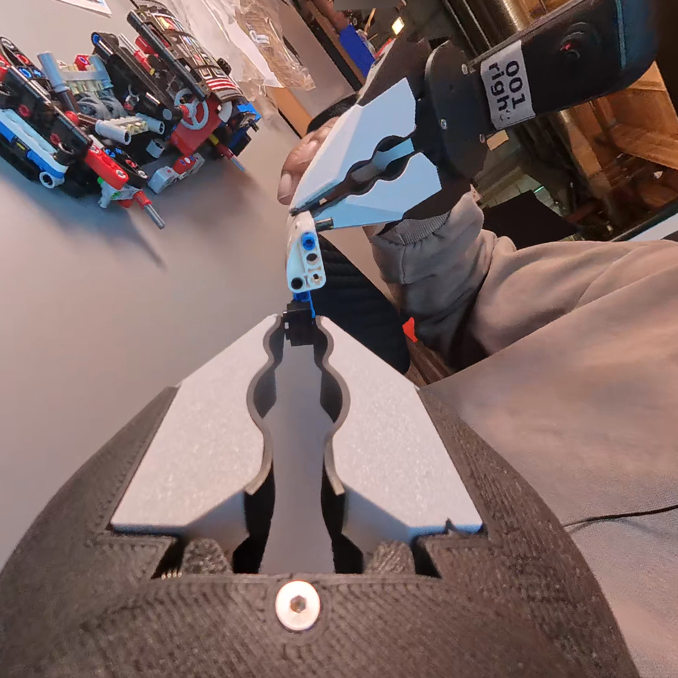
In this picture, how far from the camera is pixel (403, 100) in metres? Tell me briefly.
I'd estimate 0.208 meters.
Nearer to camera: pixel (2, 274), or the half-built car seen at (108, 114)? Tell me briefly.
Looks like pixel (2, 274).
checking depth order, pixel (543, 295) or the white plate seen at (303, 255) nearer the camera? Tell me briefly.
The white plate seen at (303, 255) is the nearer one.
